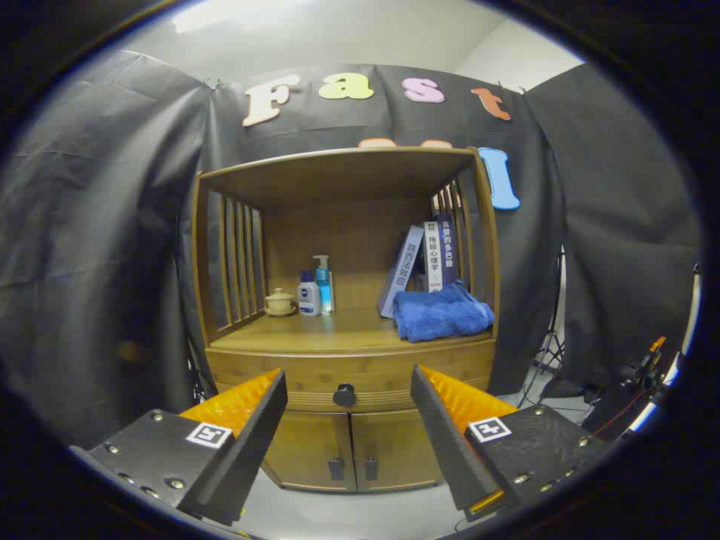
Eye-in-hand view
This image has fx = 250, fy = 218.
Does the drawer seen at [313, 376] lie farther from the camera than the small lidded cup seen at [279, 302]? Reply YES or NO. NO
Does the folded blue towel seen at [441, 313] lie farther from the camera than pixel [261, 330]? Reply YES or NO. NO
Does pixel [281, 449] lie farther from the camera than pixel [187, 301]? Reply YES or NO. NO
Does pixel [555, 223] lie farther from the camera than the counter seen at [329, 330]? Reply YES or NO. YES
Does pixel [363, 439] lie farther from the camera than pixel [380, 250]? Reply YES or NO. NO
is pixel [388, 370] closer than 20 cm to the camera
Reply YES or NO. NO
